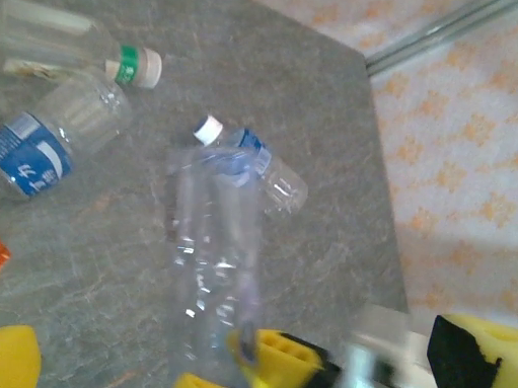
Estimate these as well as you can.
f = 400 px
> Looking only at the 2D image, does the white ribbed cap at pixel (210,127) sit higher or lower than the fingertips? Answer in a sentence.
In the 2D image, the white ribbed cap at pixel (210,127) appears higher than the fingertips.
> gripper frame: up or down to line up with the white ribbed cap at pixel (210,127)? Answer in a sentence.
For pointing at the white ribbed cap at pixel (210,127), the required vertical shift in the gripper frame is down.
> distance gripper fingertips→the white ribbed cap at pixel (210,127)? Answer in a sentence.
Distance from the claw tips to the white ribbed cap at pixel (210,127) is estimated at 37.7 cm.
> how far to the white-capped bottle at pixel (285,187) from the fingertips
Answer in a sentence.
Distance from the claw tips to the white-capped bottle at pixel (285,187) is estimated at 39.4 cm.
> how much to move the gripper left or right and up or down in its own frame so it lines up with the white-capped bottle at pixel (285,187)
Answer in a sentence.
To line the gripper up with the white-capped bottle at pixel (285,187) in its own frame, it should move 6.3 cm right and 13.6 cm down.
